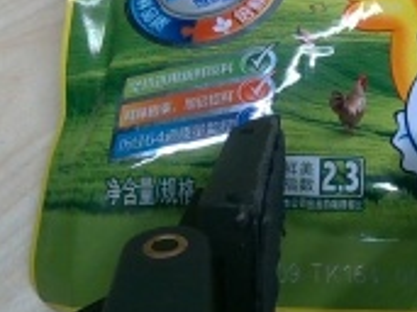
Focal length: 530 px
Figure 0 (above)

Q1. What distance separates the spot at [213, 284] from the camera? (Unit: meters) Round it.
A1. 0.07 m.

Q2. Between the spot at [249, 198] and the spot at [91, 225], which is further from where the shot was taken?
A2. The spot at [91, 225] is the farther one.

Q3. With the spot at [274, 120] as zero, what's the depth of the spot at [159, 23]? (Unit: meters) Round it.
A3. Around 0.03 m deeper.

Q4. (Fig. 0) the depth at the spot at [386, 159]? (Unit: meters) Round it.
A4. 0.11 m or so.

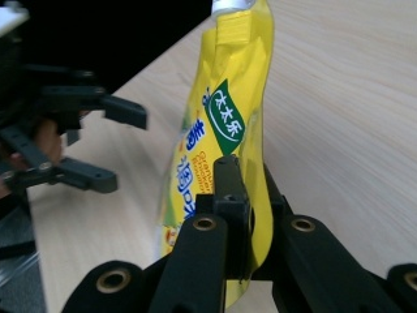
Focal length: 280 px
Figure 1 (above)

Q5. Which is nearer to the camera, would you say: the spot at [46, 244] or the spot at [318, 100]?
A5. The closer one is the spot at [318, 100].

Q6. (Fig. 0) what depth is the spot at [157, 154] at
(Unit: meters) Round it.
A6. Around 0.12 m.

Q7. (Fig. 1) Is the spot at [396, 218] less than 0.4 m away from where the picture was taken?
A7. Yes.

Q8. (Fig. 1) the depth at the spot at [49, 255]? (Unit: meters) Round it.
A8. Roughly 0.30 m.

